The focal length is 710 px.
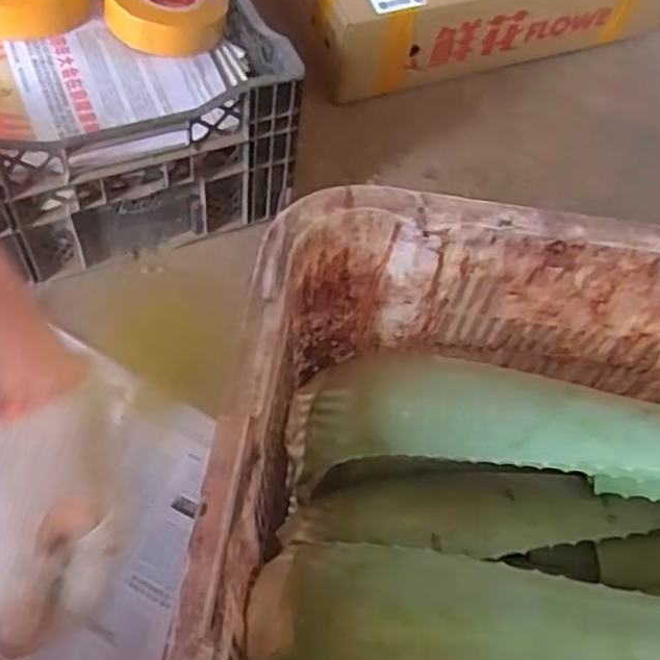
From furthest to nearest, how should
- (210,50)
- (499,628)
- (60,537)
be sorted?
(210,50), (499,628), (60,537)

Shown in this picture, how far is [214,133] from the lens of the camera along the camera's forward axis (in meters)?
0.770

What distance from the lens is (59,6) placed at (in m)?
0.782

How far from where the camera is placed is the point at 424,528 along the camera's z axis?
0.530 metres

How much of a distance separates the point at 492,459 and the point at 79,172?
50.2cm

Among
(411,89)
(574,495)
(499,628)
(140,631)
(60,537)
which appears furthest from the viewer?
(411,89)

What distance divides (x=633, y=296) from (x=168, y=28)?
57.5 cm

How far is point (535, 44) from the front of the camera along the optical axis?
115.4 cm

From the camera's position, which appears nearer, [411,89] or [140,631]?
[140,631]

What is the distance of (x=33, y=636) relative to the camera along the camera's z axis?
314mm

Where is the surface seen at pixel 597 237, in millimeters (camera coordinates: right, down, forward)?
(178, -63, 488)

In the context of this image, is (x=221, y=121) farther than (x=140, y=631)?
Yes

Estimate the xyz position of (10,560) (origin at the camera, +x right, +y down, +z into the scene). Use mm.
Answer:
(-134, 96, 292)

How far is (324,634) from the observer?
0.463 m

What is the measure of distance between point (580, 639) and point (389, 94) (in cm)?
84.1

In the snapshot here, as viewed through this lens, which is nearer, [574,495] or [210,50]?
[574,495]

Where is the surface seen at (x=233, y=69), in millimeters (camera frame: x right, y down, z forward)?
(-120, -326, 856)

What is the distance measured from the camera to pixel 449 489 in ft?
1.875

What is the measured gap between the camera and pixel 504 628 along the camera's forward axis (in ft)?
1.489

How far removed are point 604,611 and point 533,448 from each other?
10.8 centimetres

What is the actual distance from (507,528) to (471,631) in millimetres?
108

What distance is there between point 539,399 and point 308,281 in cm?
18.8

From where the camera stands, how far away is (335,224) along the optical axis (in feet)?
1.582
